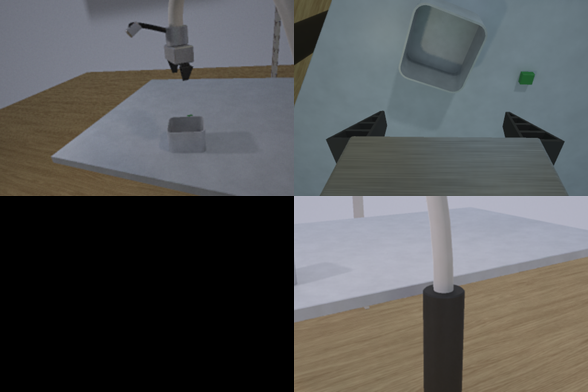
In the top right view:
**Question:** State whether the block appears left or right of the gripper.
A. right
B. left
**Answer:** A.

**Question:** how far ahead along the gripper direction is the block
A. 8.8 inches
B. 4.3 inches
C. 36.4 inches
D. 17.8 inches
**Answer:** A.

